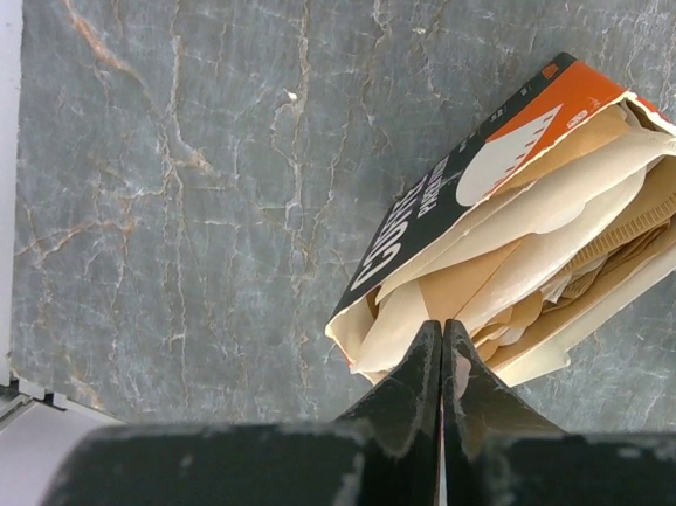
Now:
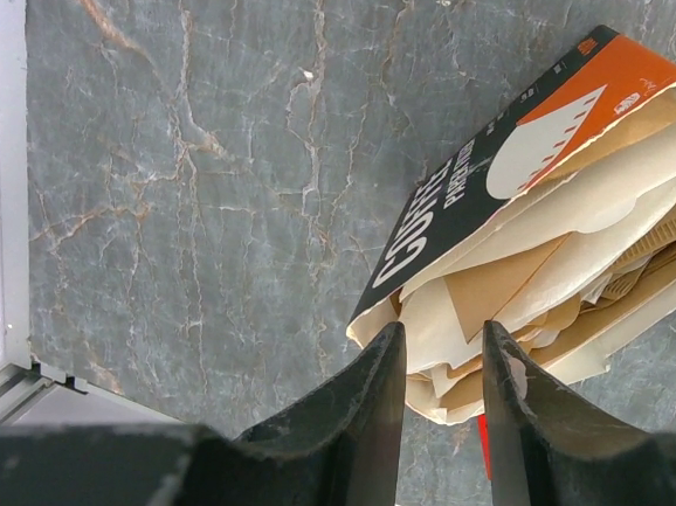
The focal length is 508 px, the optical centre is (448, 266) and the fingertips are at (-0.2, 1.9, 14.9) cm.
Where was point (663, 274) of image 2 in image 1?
[617, 274]
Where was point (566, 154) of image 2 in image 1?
[523, 164]
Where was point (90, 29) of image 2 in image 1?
[84, 52]
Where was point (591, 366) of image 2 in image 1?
[553, 360]
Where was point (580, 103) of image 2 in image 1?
[540, 120]
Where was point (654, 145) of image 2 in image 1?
[602, 156]
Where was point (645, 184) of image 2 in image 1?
[593, 190]
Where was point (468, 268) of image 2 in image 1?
[438, 269]
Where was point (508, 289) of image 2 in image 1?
[472, 286]
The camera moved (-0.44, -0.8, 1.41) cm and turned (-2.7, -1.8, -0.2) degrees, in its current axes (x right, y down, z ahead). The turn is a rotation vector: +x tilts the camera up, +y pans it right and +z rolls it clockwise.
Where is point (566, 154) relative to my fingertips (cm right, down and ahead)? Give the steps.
In image 1: (523, 164)
Lens distortion: small
With the camera's turn undone = (523, 164) rotated by (2.7, 1.8, 0.2) degrees = (541, 139)
Disparity in x = 541 - 566 = -25 px
Pixels from centre = 541 - 448 = 93 px
Depth = (focal length × move right - pixels from centre × move ahead) / disparity = (508 × (-0.44) - 93 × 1.41) / (-25) = (-223.52 - 131.13) / (-25) = -354.65 / (-25) = 14.2 cm
Right of the camera = (x - centre x) × depth / focal length = (566 - 448) × 14.2 / 508 = 3.3 cm
Down from the camera = (y - centre y) × depth / focal length = (154 - 266) × 14.2 / 508 = -3.1 cm
Offset = (right, down, depth) - fingertips = (3.3, -3.1, 14.2) - (-0.2, 1.9, 14.9) = (3.5, -5.0, -0.7) cm
Is that point where the fingertips would close? no
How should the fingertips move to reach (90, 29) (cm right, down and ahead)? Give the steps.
In image 1: (84, 52)
Lens distortion: too large to triangulate
Depth ≈ 26.6 cm
Right of the camera ≈ -19.0 cm
Down from the camera ≈ -12.6 cm
Offset = (right, down, depth) - fingertips = (-19.0, -12.6, 26.6) - (-0.2, 1.9, 14.9) = (-18.8, -14.5, 11.7) cm
Is that point where the fingertips would close? no
